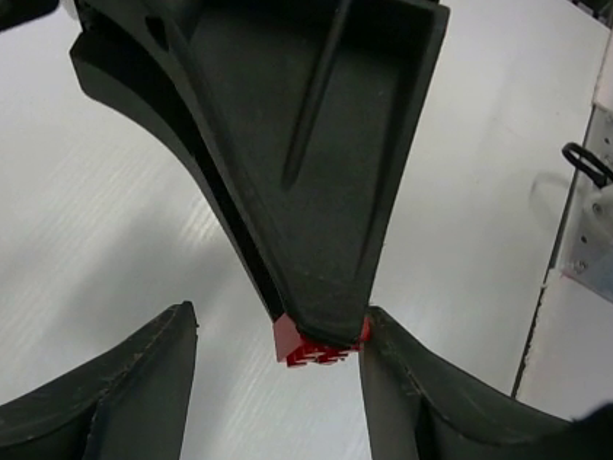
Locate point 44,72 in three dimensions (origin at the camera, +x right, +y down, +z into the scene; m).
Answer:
(-0.187, -0.113, 0.406)

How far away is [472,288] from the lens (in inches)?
17.58

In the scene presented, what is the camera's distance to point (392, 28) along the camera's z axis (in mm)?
133

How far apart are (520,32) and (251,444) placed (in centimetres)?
47.9

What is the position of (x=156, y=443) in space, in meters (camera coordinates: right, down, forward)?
(-0.029, 0.041, 0.108)

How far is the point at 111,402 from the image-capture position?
0.274 feet

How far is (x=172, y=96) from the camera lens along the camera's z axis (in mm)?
163

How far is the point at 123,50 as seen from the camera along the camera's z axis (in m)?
0.167

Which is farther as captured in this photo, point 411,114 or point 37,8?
point 37,8

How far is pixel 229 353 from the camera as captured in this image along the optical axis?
1.212 ft

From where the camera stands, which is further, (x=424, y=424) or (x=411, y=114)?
(x=411, y=114)

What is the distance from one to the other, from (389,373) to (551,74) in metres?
0.558

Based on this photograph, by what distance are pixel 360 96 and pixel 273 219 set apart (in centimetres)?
3.6

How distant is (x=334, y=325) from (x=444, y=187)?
382mm

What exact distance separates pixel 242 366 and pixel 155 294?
0.073 meters

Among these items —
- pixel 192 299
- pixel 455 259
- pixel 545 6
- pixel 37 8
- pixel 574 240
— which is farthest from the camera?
pixel 545 6

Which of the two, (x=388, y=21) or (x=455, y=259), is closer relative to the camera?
(x=388, y=21)

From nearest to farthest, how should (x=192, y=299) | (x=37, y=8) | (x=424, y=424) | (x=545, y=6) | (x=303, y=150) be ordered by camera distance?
(x=424, y=424) < (x=303, y=150) < (x=37, y=8) < (x=192, y=299) < (x=545, y=6)

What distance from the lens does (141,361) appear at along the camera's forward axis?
0.101m

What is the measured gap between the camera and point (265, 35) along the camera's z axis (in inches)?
5.31

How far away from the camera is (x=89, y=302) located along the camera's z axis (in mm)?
355

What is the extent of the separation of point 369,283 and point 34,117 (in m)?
0.348

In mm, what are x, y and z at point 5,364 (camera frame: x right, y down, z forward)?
(-176, 78, 326)
